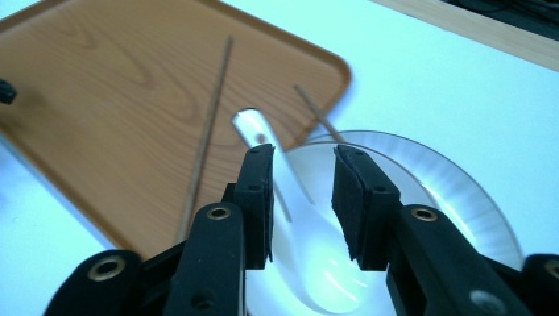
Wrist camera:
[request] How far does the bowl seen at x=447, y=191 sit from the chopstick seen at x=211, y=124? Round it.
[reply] 20cm or so.
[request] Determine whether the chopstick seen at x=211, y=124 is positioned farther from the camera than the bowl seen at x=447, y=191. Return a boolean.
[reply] True
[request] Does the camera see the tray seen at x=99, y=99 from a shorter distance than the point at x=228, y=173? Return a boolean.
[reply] False
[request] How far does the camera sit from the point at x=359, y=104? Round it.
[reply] I'd estimate 28cm.
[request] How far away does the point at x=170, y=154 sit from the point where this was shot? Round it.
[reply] Somewhere near 25cm.
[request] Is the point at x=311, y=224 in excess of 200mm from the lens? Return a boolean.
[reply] False
